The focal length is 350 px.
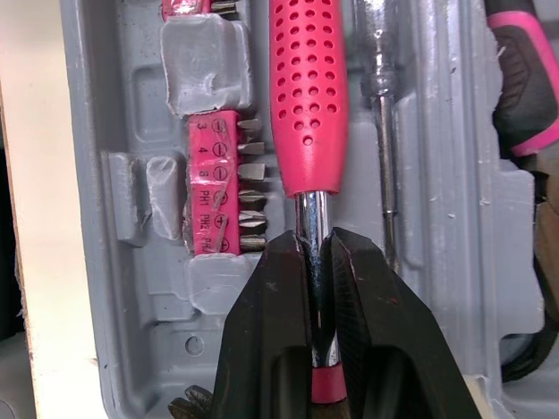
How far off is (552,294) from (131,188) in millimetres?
135

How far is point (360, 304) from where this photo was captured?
0.211ft

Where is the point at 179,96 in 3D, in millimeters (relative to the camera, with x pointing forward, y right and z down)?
(110, -32, -36)

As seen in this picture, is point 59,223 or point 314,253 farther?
point 59,223

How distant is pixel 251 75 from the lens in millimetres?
115

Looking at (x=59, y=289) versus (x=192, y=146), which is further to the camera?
(x=59, y=289)

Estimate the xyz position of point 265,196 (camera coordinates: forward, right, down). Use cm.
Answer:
(11.6, -0.5, -0.4)

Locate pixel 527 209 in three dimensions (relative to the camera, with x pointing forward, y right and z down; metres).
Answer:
(0.101, 0.073, 0.000)

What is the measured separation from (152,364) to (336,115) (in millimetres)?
104

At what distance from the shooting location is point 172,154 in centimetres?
12.0

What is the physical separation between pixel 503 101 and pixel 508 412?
93mm

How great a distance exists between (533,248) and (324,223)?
63 millimetres

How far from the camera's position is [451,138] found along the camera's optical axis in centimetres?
10.1

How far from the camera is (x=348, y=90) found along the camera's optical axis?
0.105m

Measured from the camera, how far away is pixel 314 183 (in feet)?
0.318

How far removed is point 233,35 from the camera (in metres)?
0.113

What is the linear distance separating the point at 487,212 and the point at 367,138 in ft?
0.137

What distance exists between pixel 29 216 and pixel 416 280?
0.144m

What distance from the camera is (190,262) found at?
0.110m

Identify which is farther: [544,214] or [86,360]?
[86,360]

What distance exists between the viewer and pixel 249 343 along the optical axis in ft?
0.200
